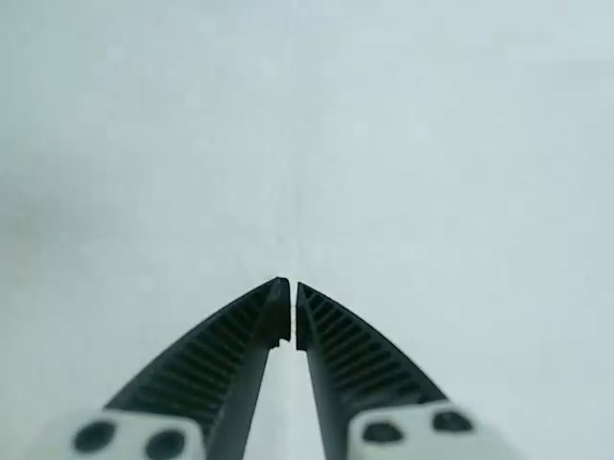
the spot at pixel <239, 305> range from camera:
11.9 centimetres
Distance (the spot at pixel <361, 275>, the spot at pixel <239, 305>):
19.7 centimetres
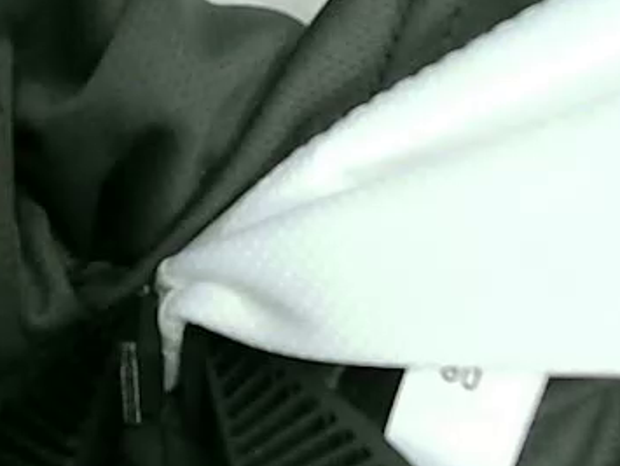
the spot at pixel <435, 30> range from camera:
11.3 centimetres
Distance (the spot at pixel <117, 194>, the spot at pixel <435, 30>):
5.0 centimetres
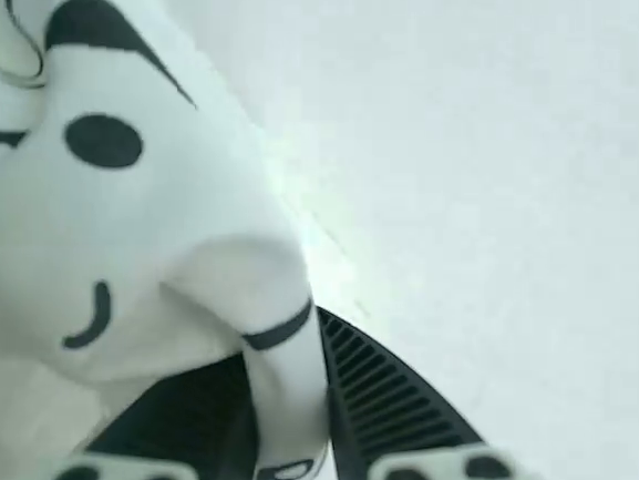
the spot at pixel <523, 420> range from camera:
22.3 centimetres
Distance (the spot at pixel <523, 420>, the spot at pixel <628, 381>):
4.9 centimetres
